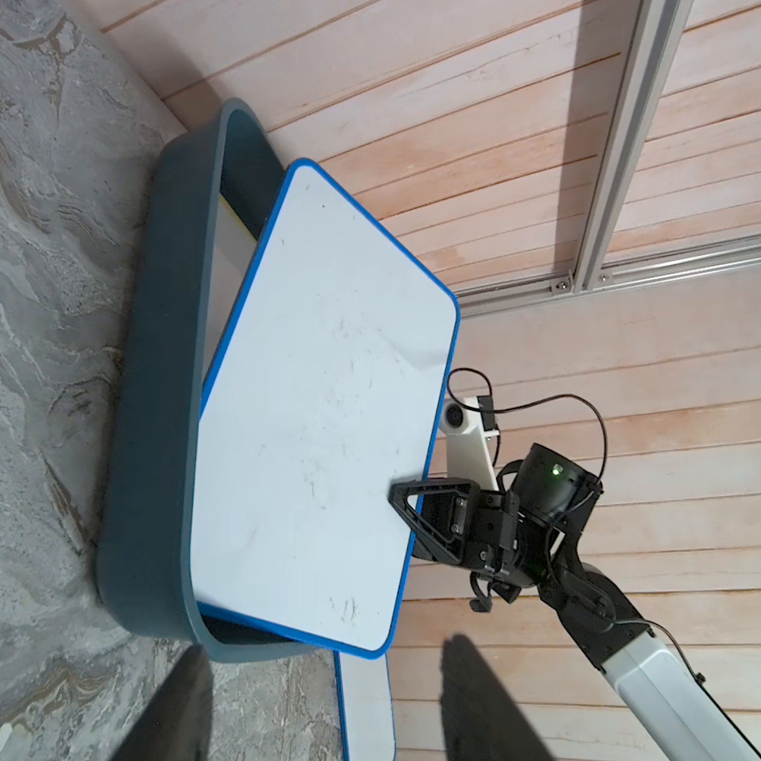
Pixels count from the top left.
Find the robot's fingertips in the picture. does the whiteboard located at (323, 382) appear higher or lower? higher
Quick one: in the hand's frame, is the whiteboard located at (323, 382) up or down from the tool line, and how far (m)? down: 0.084 m
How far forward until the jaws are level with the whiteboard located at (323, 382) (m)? ~0.257 m
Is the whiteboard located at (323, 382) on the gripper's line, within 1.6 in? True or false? false
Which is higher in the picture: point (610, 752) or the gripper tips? the gripper tips
